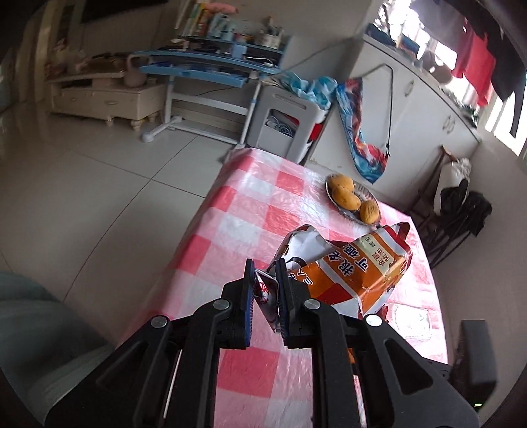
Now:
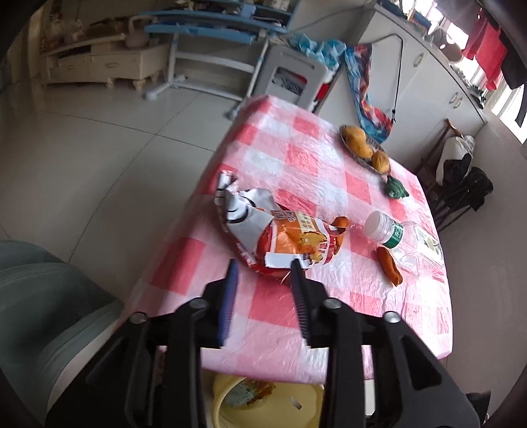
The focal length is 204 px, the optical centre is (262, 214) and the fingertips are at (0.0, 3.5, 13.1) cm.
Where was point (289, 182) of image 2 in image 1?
[264, 251]
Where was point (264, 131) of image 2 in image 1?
[243, 193]
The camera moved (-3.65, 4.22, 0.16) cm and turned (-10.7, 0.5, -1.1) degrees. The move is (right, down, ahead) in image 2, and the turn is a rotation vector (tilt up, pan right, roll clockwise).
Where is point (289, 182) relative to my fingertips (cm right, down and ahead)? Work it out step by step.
Same point in image 1: (264, 251)
Lens distortion: small
Without the rotation = (264, 251) rotated by (10.7, -0.5, 1.1) degrees = (262, 213)
Parallax in y = 213 − 182 = 31 px
Pixels from centre = 213 − 214 = -1 px
Depth = (focal length × move down − pixels from centre × move ahead) ÷ parallax = (204 × 4.22 − (-1) × 0.16) ÷ 31 = (860.88 − (-0.16)) ÷ 31 = 861.04 ÷ 31 = 27.8 cm
Right of the camera = (x − centre x) × depth ÷ focal length = (289 − 262) × 27.8 ÷ 204 = 3.7 cm
Down from the camera = (y − centre y) × depth ÷ focal length = (182 − 214) × 27.8 ÷ 204 = -4.4 cm
From the fingertips = (right, down, depth) − fingertips = (3.7, -4.4, 27.8) − (0.0, 3.5, 13.1) = (3.7, -7.9, 14.7) cm
Between the fingers? no
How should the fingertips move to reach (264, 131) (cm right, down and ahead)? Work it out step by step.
Same point in image 1: (243, 193)
Lens distortion: small
Without the rotation = (243, 193) rotated by (10.7, -0.5, 1.1) degrees = (241, 153)
Parallax in x = 241 − 264 = -23 px
Pixels from centre = 241 − 262 = -21 px
Depth = (focal length × move right − pixels from centre × move ahead) ÷ parallax = (204 × (-3.65) − (-21) × 0.16) ÷ (-23) = (-744.6 − (-3.36)) ÷ (-23) = -741.24 ÷ (-23) = 32.2 cm
Right of the camera ≈ 0.4 cm
Down from the camera ≈ -13.9 cm
From the fingertips = (right, down, depth) − fingertips = (0.4, -13.9, 32.2) − (0.0, 3.5, 13.1) = (0.4, -17.4, 19.1) cm
Between the fingers? no
